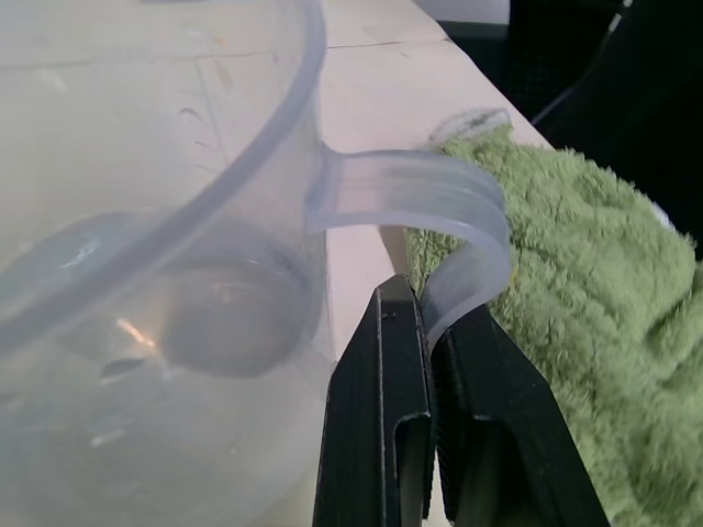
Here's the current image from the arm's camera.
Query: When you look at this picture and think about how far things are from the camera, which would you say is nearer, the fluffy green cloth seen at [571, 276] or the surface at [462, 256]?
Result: The surface at [462, 256]
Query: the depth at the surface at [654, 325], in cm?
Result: Approximately 14.5 cm
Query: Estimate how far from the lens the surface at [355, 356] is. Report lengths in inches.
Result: Approximately 2.6 in
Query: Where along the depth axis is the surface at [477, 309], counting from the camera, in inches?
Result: Approximately 2.9 in
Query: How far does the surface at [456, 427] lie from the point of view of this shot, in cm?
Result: Approximately 6.1 cm
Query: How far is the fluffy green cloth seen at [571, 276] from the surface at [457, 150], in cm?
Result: Approximately 7.0 cm
